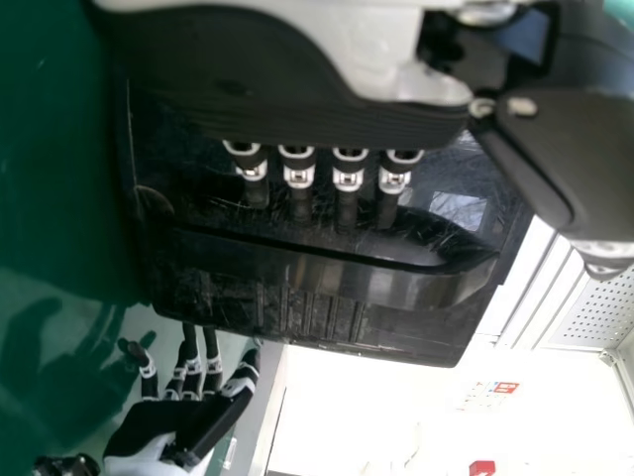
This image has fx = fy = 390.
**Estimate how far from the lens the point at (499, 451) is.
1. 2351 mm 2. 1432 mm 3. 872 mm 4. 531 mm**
3

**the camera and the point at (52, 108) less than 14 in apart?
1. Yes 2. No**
1

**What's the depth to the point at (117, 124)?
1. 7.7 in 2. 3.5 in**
1

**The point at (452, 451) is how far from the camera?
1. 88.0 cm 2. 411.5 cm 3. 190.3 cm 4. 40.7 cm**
1

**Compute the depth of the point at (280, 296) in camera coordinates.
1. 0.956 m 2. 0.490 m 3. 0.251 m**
3

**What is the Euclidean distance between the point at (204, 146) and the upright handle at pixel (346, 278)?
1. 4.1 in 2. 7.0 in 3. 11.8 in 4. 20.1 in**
1

